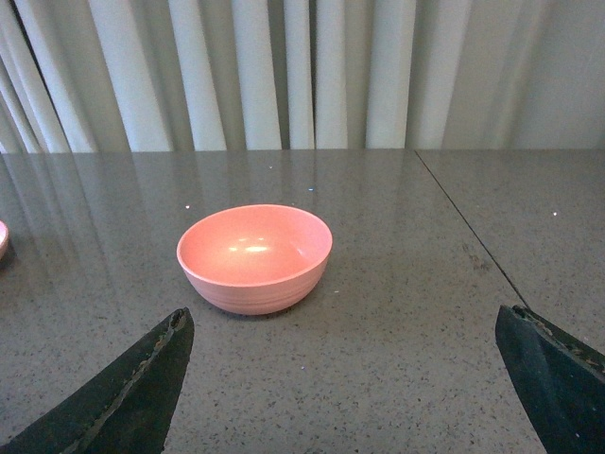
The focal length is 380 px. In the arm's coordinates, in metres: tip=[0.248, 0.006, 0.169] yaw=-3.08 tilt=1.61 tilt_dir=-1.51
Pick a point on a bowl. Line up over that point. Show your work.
Bowl: pixel (253, 256)
Spot straight below the gripper: below the picture
Gap right in the picture ~ -0.065 m
Gap up in the picture ~ 0.260 m
Picture right, in the arm's axes = (cos(yaw), sin(yaw)) = (cos(-3.08), sin(-3.08)) = (-0.998, -0.062)
Picture up, in the arm's axes = (-sin(yaw), cos(yaw)) = (0.062, -0.998)
Move = gap right * picture right + gap up * picture up = -0.065 * (-0.998, -0.062) + 0.260 * (0.062, -0.998) = (0.081, -0.255) m
Goal = tip + move = (0.248, 0.006) + (0.081, -0.255) = (0.329, -0.249) m
Length of the move = sqrt(0.081**2 + (-0.255)**2) = 0.268 m
Lined up already (within 0.02 m)? 0.268 >= 0.02, so no
